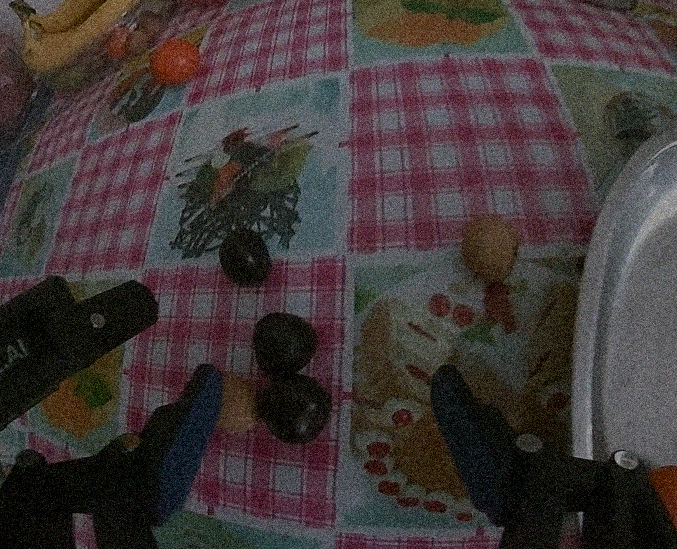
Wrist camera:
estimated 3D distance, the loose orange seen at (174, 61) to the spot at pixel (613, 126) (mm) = 294
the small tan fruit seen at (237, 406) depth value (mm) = 136
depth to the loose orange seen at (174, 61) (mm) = 218
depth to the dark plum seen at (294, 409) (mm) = 130
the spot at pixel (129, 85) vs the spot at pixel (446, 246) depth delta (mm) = 112
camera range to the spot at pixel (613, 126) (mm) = 150
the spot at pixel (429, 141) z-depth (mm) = 173
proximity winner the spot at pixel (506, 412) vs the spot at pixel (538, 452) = spot at pixel (538, 452)
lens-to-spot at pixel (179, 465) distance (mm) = 71
